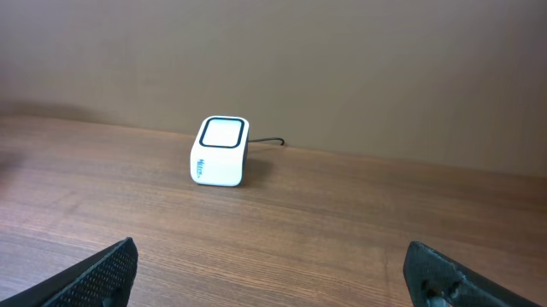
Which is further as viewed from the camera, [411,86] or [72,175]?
[411,86]

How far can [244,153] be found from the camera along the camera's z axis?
49.4 centimetres

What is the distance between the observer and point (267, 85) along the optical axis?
0.601 meters

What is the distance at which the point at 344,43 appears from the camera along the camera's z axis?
0.532m

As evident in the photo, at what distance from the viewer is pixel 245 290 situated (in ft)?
0.974

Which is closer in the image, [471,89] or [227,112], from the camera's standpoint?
[471,89]

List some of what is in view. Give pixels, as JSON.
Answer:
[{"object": "thin dark cable", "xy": [269, 139]}]

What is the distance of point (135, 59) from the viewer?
644 mm

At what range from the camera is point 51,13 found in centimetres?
64.2

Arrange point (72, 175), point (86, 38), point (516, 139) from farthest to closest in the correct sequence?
point (86, 38) > point (516, 139) > point (72, 175)

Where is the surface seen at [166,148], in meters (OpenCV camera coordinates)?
(-0.230, -0.009, 0.611)

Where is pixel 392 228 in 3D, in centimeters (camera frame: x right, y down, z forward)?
(17.5, 11.0, 39.7)

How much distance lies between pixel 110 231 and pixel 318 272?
27.6 cm

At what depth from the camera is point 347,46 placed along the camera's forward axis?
533mm

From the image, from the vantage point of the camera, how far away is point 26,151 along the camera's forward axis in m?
0.572

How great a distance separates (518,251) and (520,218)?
96mm

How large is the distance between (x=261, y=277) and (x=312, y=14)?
0.463 m

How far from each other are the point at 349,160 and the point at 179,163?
350 mm
